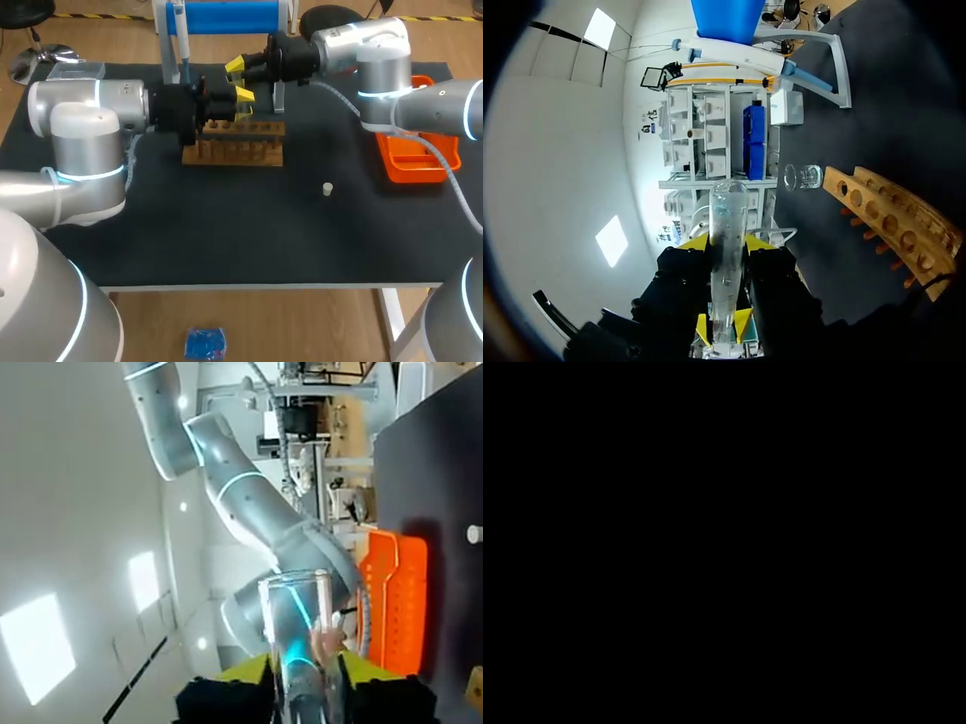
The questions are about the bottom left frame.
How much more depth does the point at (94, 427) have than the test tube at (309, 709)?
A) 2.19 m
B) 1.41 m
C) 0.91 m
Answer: A) 2.19 m
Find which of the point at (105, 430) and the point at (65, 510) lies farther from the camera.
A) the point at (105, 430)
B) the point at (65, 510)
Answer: A) the point at (105, 430)
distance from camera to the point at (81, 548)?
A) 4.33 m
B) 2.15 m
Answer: B) 2.15 m
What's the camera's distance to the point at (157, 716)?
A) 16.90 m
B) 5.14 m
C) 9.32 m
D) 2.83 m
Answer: D) 2.83 m
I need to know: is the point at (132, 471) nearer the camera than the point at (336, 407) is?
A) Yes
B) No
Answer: A) Yes
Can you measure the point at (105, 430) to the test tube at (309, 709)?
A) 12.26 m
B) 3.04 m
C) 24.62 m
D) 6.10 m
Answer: B) 3.04 m
